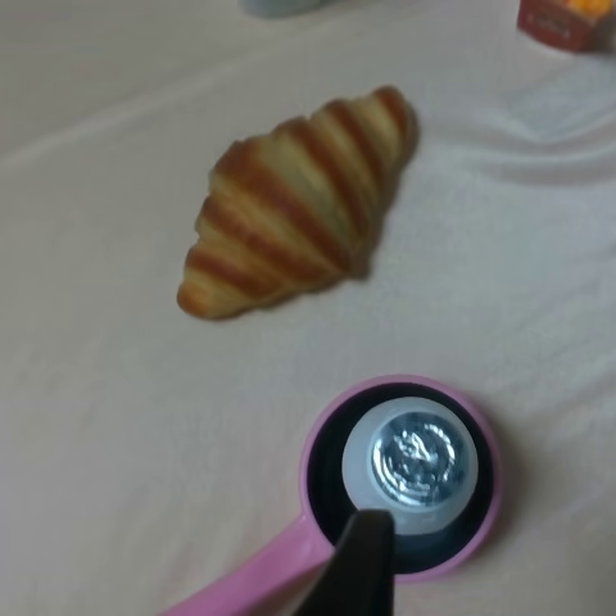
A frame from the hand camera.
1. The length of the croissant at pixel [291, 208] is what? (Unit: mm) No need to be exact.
118 millimetres, roughly.
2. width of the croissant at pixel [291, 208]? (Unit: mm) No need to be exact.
About 75 millimetres.
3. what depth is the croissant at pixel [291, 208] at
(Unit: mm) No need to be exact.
Around 346 millimetres.
